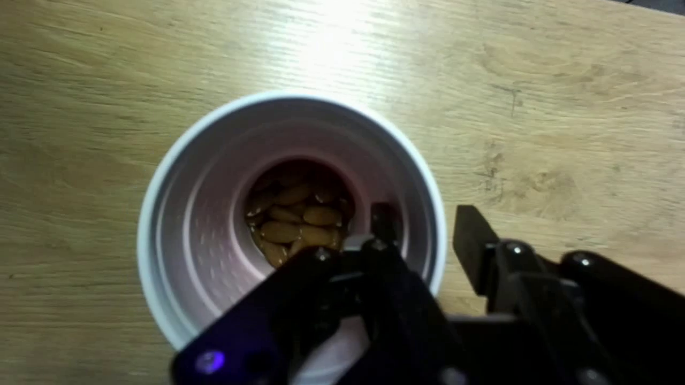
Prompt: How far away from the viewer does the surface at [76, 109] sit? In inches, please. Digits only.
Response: 8.9

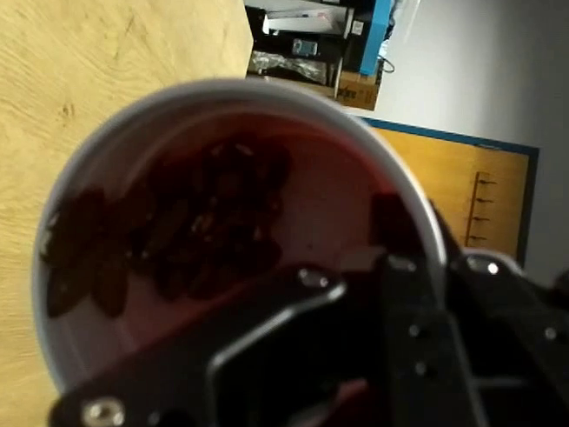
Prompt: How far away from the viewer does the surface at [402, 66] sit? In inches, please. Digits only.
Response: 157.3

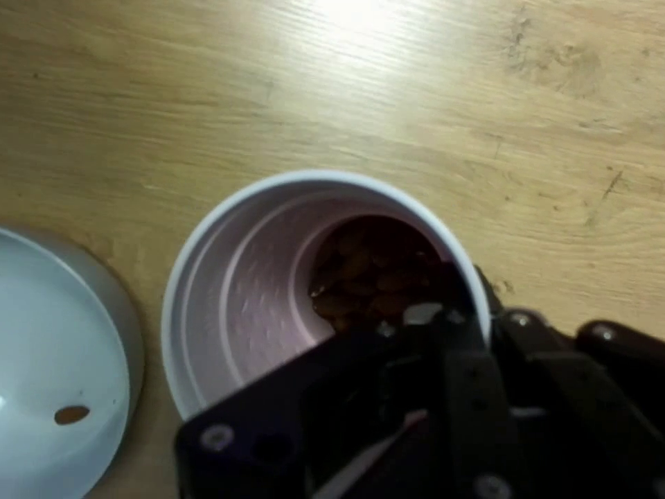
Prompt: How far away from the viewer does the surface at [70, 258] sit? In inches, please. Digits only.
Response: 10.7

